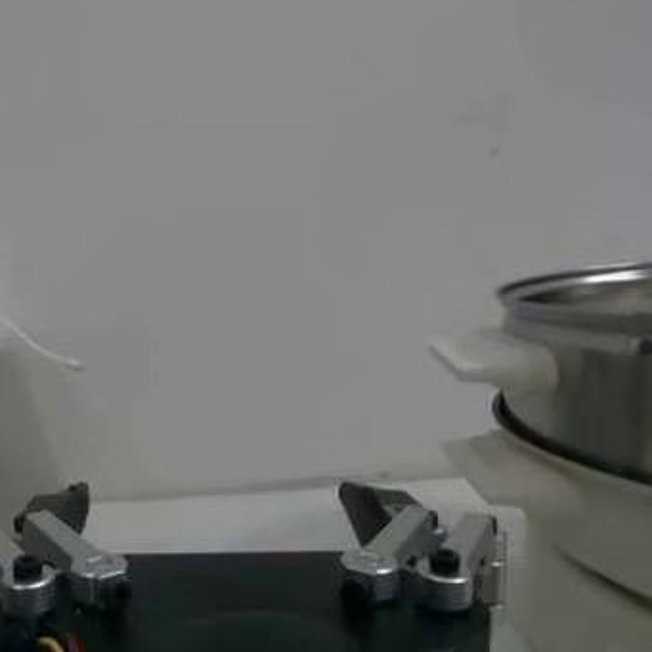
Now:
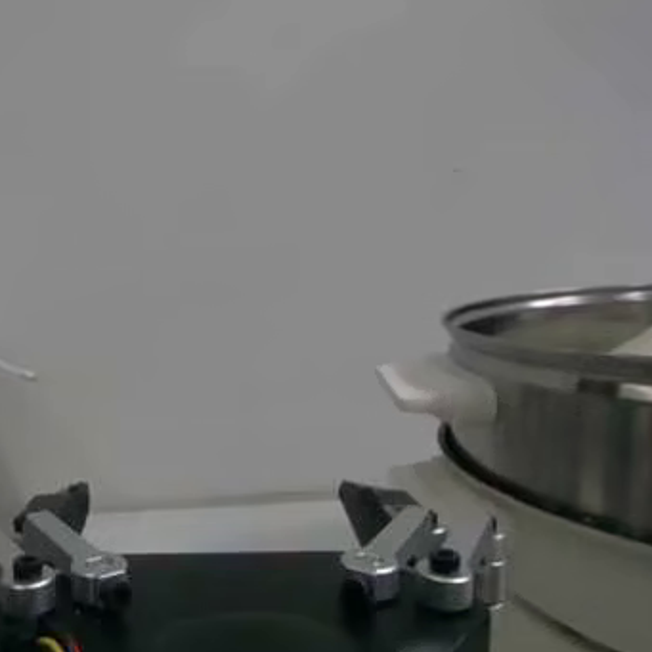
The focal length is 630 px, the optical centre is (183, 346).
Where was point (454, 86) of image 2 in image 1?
[492, 66]
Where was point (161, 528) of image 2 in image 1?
[204, 513]
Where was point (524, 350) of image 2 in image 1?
[584, 316]
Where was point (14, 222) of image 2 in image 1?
[54, 214]
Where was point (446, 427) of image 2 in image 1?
[500, 399]
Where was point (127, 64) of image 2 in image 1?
[163, 54]
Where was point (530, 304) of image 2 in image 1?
[586, 280]
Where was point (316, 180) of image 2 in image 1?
[353, 164]
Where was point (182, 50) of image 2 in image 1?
[218, 39]
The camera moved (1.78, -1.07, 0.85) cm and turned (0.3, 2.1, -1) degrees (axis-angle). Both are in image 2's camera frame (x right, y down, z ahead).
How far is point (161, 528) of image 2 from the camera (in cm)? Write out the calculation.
Same point in image 1: (204, 513)
Lens distortion: small
Corrected for the turn = (204, 513) rotated by (-0.3, -2.1, 1) degrees = (178, 517)
Shift in x = 178 − 161 = 17 px
Pixels from centre = 178 − 183 = -5 px
Depth = (focal length × move right − pixels from centre × move ahead) ÷ shift = (630 × 1.78 − (-5) × 0.85) ÷ 17 = (1121.4 − (-4.25)) ÷ 17 = 1125.65 ÷ 17 = 66.2 cm
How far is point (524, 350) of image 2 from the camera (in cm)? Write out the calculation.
Same point in image 1: (584, 316)
Lens distortion: small
Corrected for the turn = (584, 316) rotated by (-0.3, -2.1, 1) degrees = (553, 327)
Shift in x = 553 − 524 = 29 px
Pixels from centre = 553 − 183 = 370 px
Depth = (focal length × move right − pixels from centre × move ahead) ÷ shift = (630 × 1.78 − 370 × 0.85) ÷ 29 = (1121.4 − 314.5) ÷ 29 = 806.9 ÷ 29 = 27.8 cm
